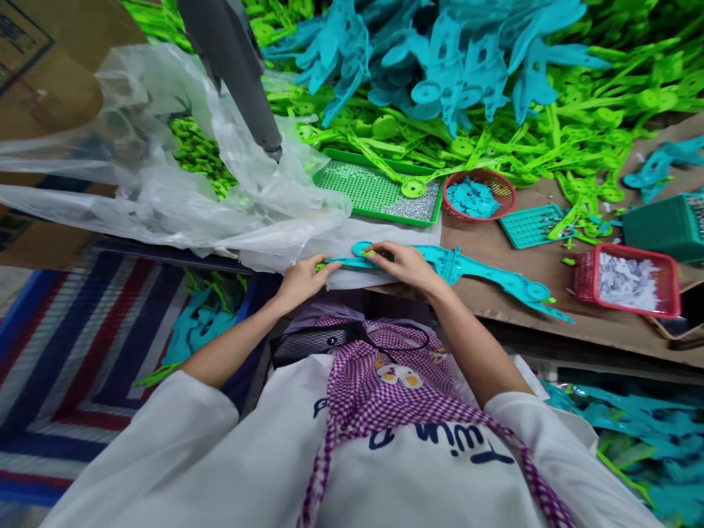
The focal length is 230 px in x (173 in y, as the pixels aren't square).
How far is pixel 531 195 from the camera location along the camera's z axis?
0.48 meters

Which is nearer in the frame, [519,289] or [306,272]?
[306,272]

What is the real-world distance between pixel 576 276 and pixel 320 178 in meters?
0.55

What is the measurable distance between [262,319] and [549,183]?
0.65 meters

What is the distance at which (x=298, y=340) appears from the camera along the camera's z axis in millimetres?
472

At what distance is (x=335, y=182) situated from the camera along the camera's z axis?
0.45 metres

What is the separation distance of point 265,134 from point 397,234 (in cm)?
28.4

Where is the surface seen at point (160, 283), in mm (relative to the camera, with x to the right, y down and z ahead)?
(-900, 119, 1108)

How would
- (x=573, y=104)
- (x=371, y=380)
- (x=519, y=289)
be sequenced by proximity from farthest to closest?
(x=573, y=104)
(x=519, y=289)
(x=371, y=380)

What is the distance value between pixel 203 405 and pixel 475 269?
46.8 cm

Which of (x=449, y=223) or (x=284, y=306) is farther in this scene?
(x=449, y=223)

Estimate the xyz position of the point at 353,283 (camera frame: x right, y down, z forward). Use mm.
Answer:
(2, 44, 412)

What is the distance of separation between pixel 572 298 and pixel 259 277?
2.401ft

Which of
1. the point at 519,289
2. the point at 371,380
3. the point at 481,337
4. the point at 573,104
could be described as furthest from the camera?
the point at 573,104

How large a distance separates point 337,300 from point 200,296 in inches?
30.53

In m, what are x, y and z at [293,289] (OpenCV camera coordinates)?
(-0.087, 0.050, 0.351)

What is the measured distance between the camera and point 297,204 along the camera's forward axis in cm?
33.1

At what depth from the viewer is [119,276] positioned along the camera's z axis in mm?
903

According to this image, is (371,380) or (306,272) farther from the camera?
(306,272)

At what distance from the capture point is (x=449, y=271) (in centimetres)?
41.4

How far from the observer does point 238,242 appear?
28.7 centimetres

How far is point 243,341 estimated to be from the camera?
32.6cm

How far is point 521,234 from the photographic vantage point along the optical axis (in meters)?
0.45
